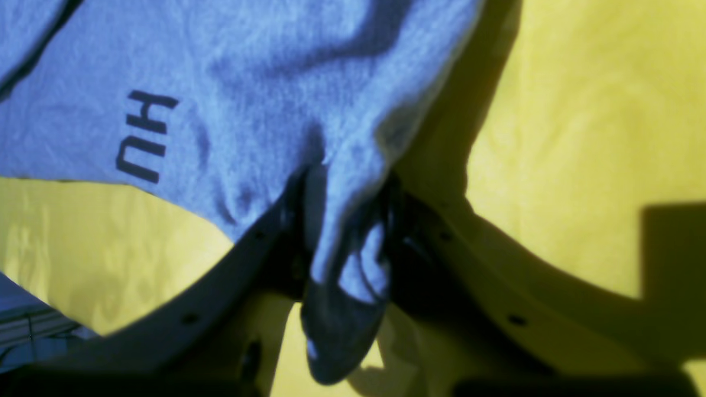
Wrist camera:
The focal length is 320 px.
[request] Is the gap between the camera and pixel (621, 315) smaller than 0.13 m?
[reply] Yep
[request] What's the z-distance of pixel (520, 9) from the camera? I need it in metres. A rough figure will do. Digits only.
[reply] 0.09
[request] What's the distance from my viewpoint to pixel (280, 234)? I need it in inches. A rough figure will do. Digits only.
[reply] 3
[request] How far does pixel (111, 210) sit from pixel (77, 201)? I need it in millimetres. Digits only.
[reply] 41
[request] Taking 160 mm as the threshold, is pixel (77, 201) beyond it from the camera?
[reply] Yep
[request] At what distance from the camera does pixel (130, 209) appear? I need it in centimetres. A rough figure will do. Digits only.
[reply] 18
